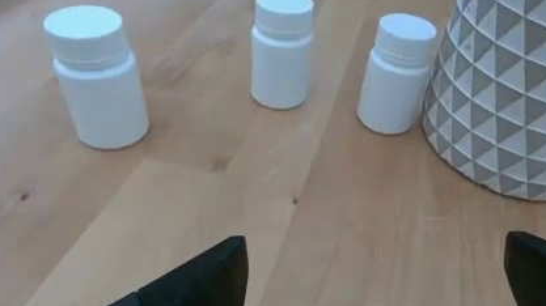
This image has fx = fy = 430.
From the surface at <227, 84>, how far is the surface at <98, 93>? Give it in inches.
4.0

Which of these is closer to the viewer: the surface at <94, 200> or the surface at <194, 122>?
surface at <94, 200>

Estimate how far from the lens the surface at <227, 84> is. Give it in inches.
12.6

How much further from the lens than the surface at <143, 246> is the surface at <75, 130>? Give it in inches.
2.4

